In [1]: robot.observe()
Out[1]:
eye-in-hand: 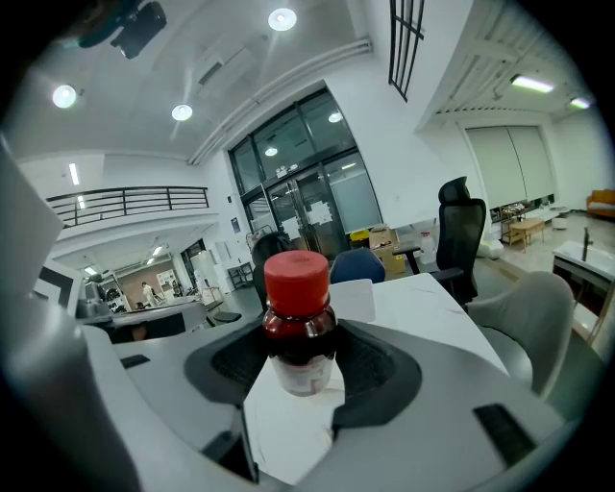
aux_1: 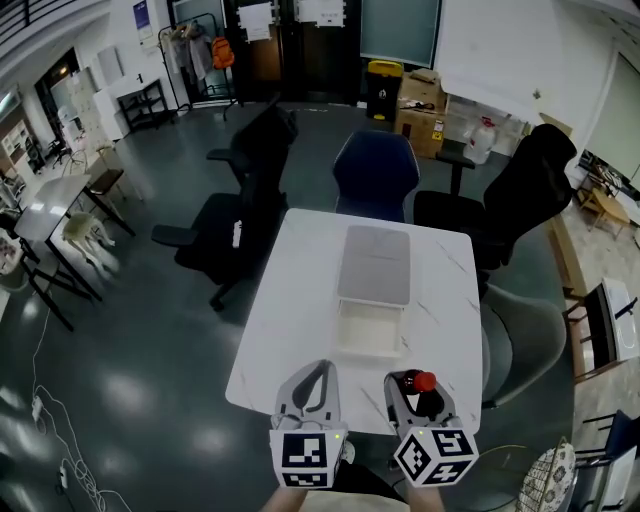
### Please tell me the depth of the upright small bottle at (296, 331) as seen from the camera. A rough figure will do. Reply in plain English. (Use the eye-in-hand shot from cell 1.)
Roughly 10 cm.

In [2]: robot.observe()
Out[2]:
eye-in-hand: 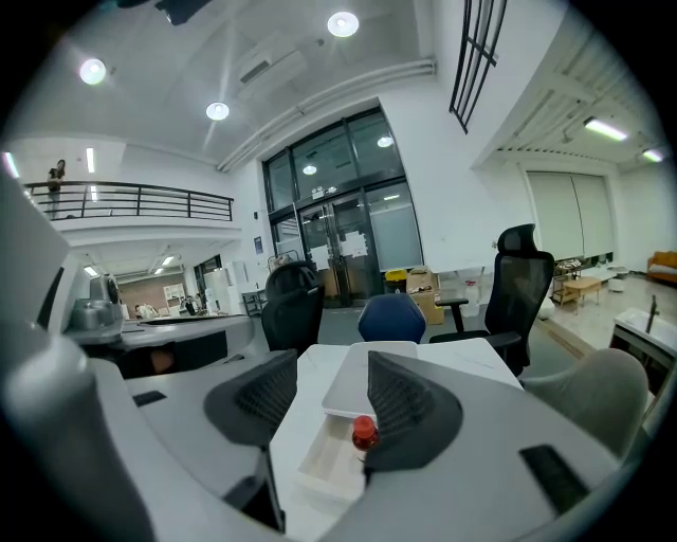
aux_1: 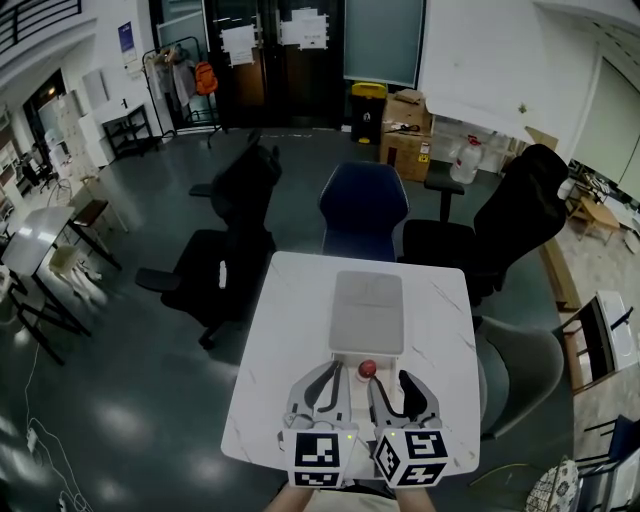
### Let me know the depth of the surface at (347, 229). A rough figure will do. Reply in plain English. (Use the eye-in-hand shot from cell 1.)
The depth is 320 cm.

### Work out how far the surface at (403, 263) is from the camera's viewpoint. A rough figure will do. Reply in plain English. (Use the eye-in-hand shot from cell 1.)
It's about 203 cm away.

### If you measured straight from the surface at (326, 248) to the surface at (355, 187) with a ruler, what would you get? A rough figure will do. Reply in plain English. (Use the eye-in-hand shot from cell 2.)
It comes to 144 cm.

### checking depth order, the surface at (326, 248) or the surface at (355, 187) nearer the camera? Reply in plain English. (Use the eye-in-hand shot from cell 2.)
The surface at (355, 187) is closest.

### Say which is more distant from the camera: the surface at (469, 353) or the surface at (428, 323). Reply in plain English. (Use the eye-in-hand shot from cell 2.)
Probably the surface at (428, 323).

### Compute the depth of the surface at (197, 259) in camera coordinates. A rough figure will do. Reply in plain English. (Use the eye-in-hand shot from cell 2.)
It's 509 cm away.

